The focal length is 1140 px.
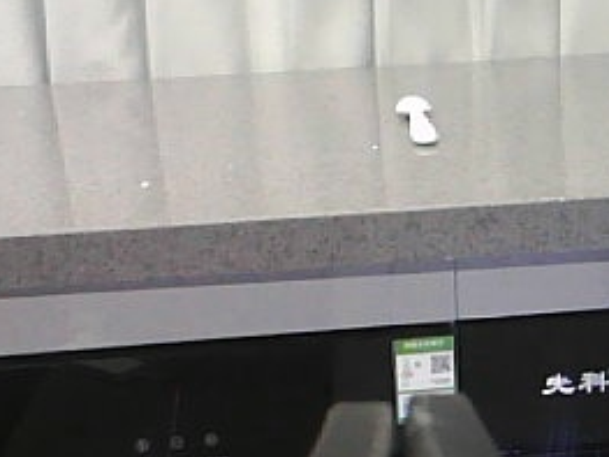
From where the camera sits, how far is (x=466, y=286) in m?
0.77

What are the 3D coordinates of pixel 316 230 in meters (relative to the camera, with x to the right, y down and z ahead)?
(0.008, 0.002, 0.752)

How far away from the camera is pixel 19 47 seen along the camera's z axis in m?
1.39

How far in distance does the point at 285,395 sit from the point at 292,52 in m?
0.64

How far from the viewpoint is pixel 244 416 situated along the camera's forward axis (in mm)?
795

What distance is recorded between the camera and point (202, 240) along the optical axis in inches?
29.58

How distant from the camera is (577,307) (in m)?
0.77

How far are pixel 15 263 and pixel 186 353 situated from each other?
0.13m

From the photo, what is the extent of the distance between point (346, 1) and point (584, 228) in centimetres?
65.7

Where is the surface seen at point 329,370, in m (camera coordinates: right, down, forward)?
(0.018, 0.097, 0.787)

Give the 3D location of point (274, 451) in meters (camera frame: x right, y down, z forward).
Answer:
(-0.020, 0.154, 0.801)

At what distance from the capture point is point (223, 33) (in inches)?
53.06

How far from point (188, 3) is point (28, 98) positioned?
0.693ft

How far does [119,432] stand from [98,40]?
0.70 m

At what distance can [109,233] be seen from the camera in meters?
0.75

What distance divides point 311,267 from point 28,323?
0.620 feet

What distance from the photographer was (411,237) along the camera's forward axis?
0.75 m

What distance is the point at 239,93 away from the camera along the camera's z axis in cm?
124.1
